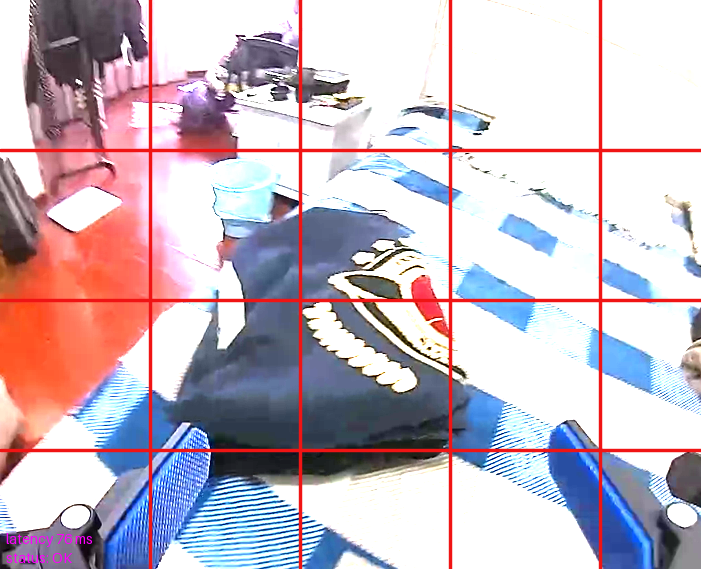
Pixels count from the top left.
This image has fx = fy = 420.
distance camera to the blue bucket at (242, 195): 58.7 inches
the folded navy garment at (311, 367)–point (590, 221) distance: 42.4 inches
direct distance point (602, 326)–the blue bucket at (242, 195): 48.7 inches
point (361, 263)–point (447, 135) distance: 38.9 inches
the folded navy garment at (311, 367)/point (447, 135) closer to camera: the folded navy garment at (311, 367)
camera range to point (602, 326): 30.7 inches
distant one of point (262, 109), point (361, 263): point (262, 109)
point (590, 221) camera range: 44.2 inches
